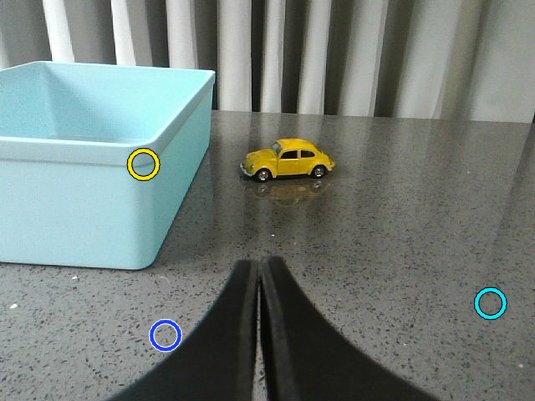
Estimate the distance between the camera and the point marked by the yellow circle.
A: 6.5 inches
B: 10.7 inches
B
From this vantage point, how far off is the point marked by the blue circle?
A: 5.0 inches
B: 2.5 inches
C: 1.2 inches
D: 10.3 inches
D
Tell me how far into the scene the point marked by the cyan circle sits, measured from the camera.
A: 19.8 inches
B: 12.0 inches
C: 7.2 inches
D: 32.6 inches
B
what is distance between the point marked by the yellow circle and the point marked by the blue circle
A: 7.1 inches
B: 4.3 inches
B
